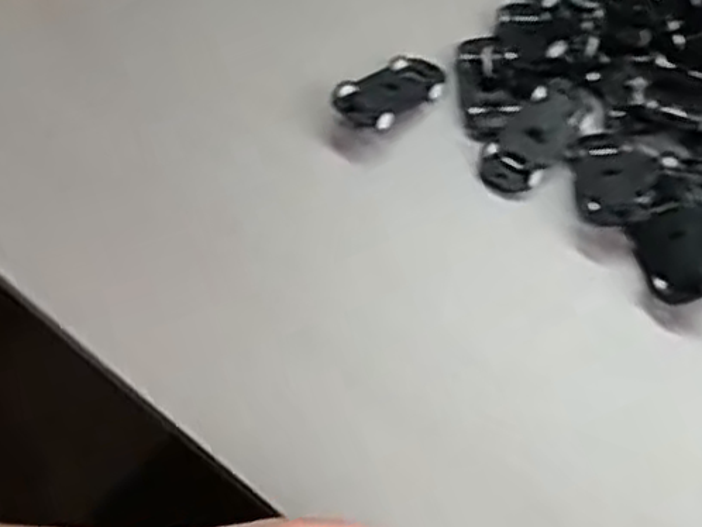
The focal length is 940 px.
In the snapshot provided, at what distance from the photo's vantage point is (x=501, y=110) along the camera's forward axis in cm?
46.6

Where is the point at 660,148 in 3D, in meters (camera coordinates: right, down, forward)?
(0.150, -0.056, 0.448)

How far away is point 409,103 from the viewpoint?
47.2 centimetres

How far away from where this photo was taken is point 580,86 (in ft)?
1.493

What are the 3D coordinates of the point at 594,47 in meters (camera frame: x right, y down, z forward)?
(0.123, -0.109, 0.469)

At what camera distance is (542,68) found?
464mm

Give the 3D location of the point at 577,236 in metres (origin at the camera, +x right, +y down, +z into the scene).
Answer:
(0.105, -0.013, 0.427)

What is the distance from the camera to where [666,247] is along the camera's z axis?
15.96 inches

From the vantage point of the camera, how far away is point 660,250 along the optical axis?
0.406m

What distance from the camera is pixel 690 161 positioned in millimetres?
442

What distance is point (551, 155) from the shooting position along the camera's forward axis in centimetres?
44.6

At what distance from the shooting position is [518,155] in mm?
444
